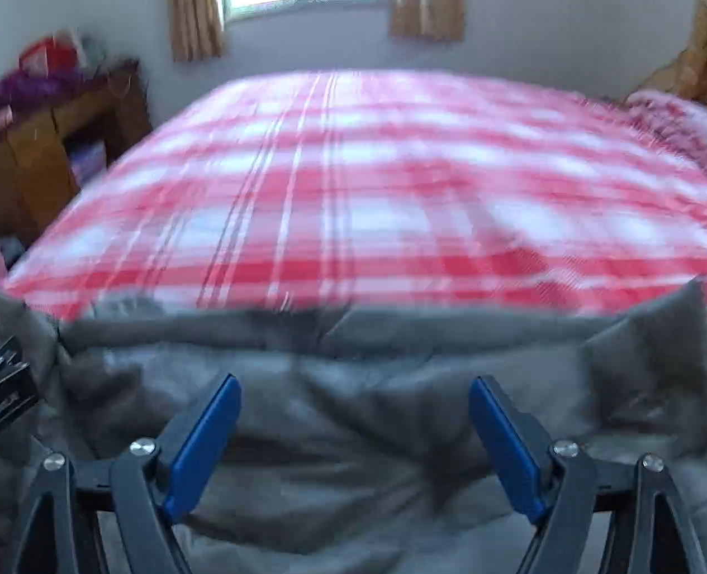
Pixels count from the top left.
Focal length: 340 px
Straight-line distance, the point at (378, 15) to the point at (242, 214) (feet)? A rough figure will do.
6 feet

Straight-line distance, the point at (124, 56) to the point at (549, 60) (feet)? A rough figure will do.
8 feet

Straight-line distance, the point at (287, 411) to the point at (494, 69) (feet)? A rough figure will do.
7 feet

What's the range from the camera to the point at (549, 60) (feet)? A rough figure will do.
5 feet

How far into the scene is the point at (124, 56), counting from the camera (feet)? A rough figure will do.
4 feet

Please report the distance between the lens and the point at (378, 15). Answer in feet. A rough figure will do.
4 feet

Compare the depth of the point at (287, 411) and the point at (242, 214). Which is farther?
The point at (242, 214)

